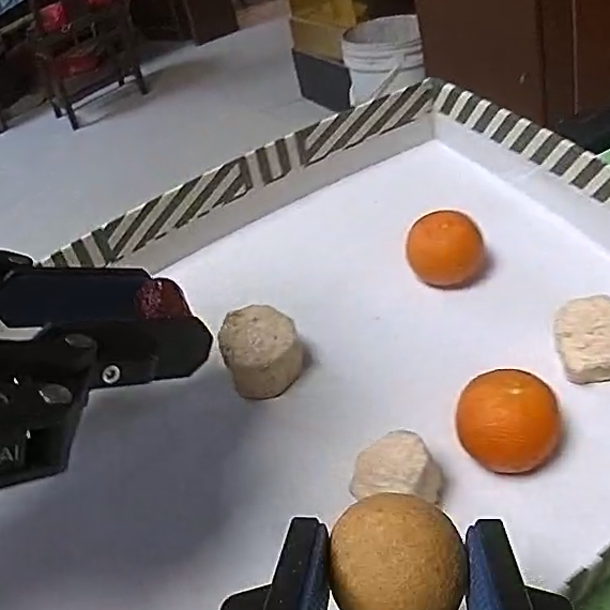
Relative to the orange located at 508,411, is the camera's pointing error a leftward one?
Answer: yes
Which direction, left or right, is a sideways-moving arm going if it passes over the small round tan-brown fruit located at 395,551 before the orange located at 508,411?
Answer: right
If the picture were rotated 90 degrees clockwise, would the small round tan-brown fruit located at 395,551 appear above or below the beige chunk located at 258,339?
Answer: below
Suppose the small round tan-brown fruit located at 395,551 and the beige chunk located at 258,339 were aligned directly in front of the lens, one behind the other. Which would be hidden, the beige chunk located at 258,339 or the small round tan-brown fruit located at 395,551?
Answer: the beige chunk
